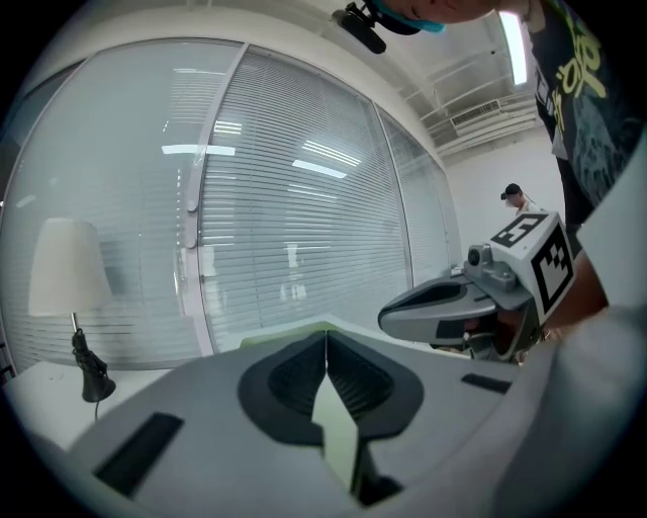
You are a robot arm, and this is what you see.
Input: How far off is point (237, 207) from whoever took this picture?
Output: Looks like 351 mm.
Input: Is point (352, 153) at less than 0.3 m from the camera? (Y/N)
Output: N
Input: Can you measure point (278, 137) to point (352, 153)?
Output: About 353 mm.
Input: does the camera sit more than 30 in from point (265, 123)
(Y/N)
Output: N
